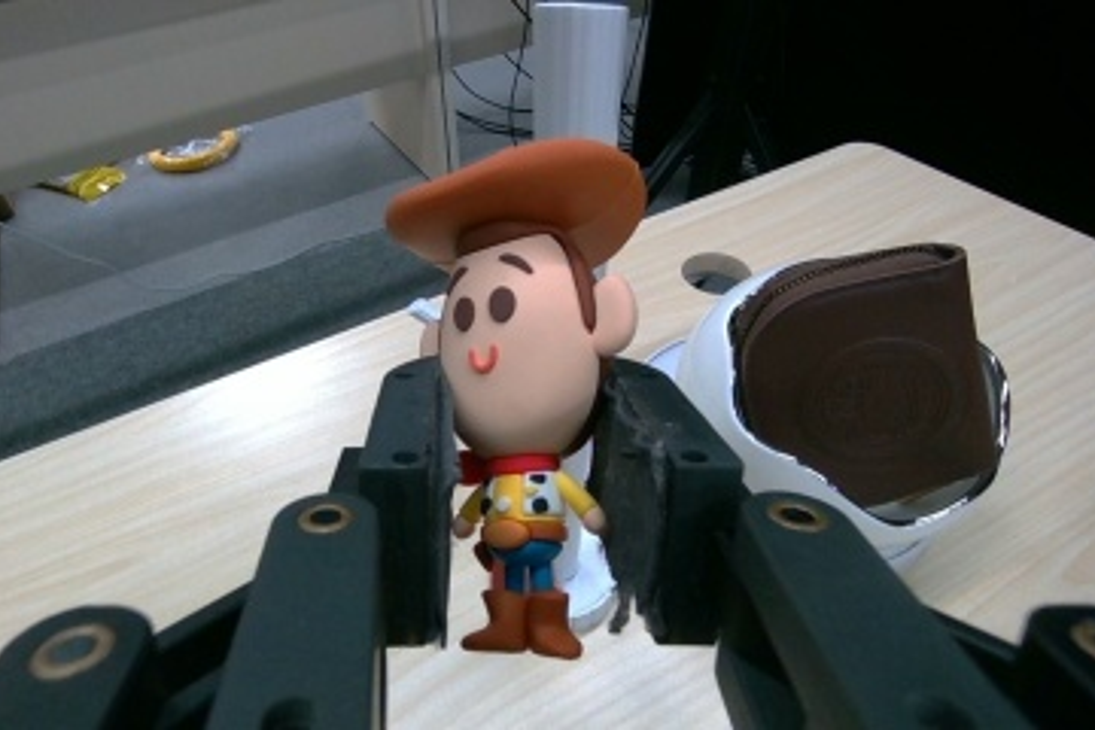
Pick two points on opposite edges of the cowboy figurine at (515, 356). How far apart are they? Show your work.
True span ~ 6.7 cm
Edge pixels: (515, 147), (515, 649)
Span in pixels = 649 - 147 = 502 px
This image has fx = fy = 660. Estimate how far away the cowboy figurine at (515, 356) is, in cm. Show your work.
Depth = focal length * true span / span in pixels = 660 * 6.7 / 502 = 8.8 cm
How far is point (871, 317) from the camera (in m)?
0.246
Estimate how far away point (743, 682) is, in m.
0.069
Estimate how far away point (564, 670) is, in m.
0.291
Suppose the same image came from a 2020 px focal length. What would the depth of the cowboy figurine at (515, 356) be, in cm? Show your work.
Depth = focal length * true span / span in pixels = 2020 * 6.7 / 502 = 27.0 cm
